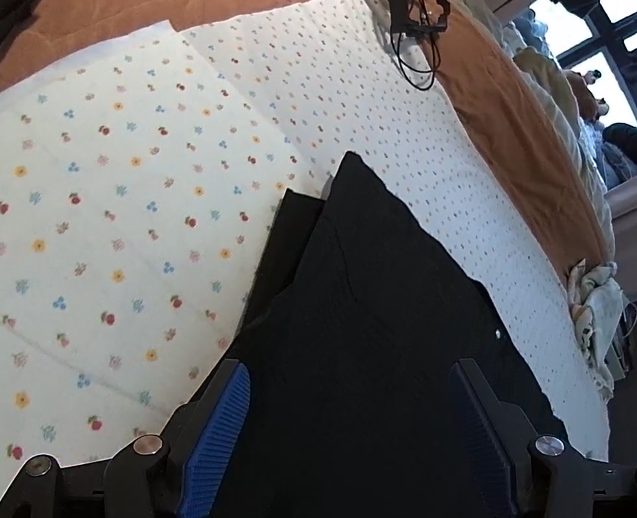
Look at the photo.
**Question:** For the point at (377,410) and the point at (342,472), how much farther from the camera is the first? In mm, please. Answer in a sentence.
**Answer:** It's 45 millimetres deeper.

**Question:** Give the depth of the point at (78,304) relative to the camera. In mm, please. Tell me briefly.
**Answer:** Around 180 millimetres.

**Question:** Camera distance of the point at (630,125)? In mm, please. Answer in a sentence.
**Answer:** I'd estimate 1715 millimetres.

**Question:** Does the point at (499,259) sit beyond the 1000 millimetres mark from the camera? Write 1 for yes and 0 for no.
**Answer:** 0

